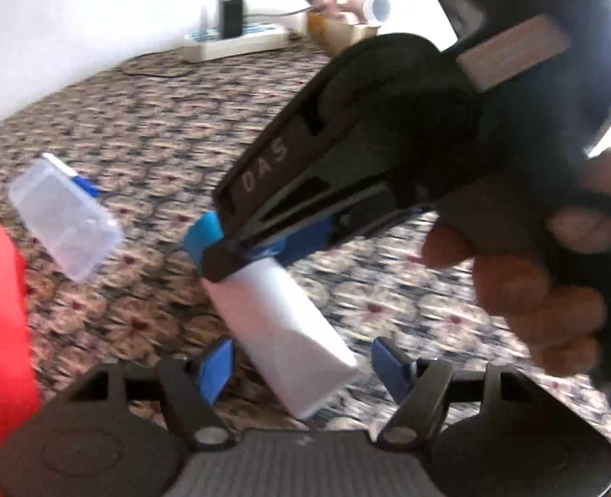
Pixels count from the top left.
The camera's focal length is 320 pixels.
how far apart the point at (x=138, y=307) and the point at (x=442, y=347)
Give it in centimetres.
18.1 centimeters

Which one is closer to the lens, the point at (x=278, y=81) or the point at (x=319, y=344), in this image?
The point at (x=319, y=344)

What is the depth value of the point at (x=346, y=251), in centimetres?
20.8 centimeters

What's the front-to-back distance from the point at (x=328, y=377) to the point at (x=138, y=307), relative to the camera, in centimetres?
4.0 centimeters

what depth is the point at (x=161, y=148) at
Give it in centimetres.
26.7 centimeters

Find the depth of the point at (x=442, y=347). Give it in centimetres.
16.9 centimeters

